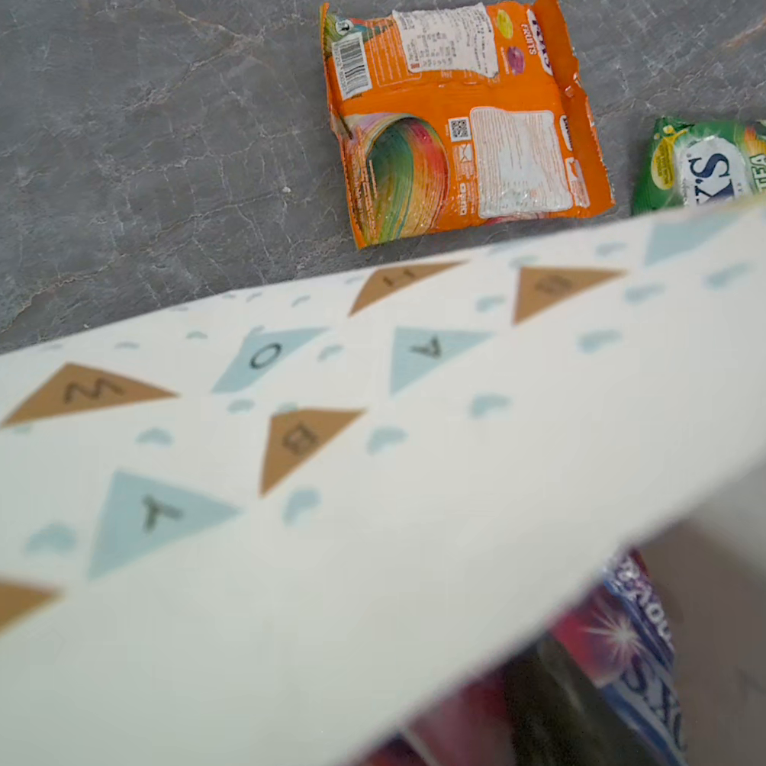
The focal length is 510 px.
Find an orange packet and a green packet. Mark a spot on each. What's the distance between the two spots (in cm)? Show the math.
Orange packet: pixel (457, 98), depth ≈ 28.6 cm
Green packet: pixel (712, 162), depth ≈ 30.1 cm
Difference across the image ≈ 15.6 cm
Depth difference = 30.1 - 28.6 = 1.5 cm
Straight-line distance = sqrt(difference across the image^2 + depth difference^2) = sqrt(15.6^2 + 1.5^2) = 15.7 cm
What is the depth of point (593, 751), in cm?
6.2
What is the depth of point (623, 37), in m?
0.342
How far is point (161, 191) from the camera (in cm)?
29.3
